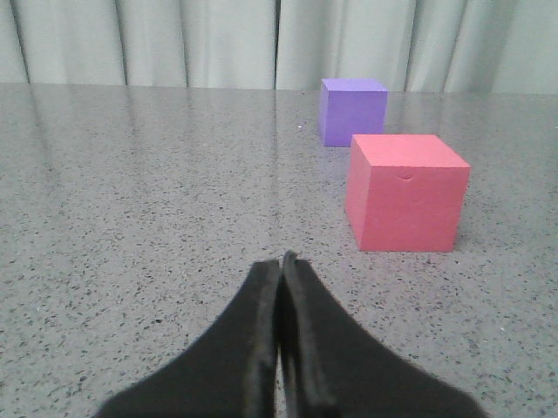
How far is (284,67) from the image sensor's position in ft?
2.237

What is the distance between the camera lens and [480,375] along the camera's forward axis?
19.1cm

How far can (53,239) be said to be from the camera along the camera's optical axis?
0.933ft

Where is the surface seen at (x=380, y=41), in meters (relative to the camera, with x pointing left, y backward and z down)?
(-0.155, -0.663, -0.229)

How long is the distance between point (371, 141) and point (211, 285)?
14.2cm

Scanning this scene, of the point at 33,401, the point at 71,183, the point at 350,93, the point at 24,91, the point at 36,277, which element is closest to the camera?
the point at 33,401

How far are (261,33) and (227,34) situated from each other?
5.4 cm

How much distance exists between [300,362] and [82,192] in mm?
315

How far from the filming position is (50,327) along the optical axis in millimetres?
212

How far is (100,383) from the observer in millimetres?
183

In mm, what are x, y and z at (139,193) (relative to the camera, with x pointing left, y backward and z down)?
(113, -347, 3)

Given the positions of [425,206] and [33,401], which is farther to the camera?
[425,206]

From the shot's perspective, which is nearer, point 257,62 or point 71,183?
point 71,183

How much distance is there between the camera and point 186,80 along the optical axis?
2.285 ft

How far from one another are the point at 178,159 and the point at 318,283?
0.336 meters

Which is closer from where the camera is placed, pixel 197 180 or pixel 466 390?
pixel 466 390

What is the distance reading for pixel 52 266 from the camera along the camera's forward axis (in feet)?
0.843

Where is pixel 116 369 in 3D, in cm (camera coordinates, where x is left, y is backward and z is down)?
(7.2, -19.0, 7.9)

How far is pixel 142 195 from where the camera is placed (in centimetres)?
34.5

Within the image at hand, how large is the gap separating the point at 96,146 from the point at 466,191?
0.360 meters

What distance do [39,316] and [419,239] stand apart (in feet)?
0.724

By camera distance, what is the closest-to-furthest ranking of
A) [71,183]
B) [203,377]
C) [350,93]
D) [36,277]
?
[203,377] < [36,277] < [71,183] < [350,93]

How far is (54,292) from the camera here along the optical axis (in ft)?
0.776
